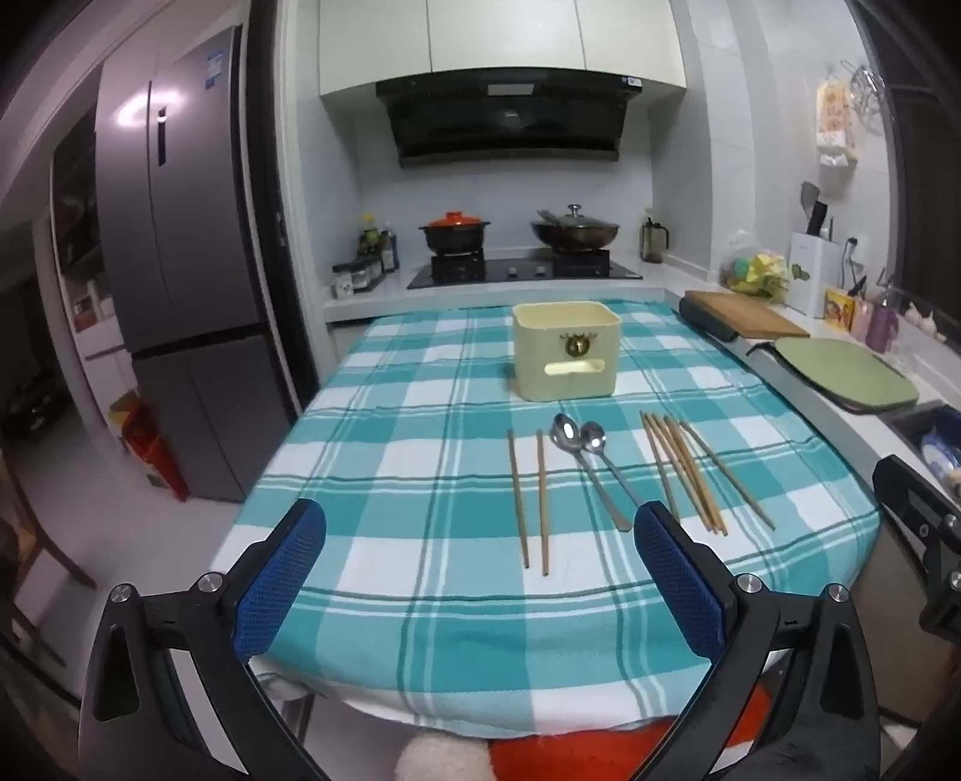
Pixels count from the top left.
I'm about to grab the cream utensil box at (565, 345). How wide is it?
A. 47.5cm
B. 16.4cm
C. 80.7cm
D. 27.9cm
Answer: B
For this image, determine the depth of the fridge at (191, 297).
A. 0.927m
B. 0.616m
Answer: A
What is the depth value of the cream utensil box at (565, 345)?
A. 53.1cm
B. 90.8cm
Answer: A
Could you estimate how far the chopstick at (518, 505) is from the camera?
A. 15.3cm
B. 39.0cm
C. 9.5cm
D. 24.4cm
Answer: B
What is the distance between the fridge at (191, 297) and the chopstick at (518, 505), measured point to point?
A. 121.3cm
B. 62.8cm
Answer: A
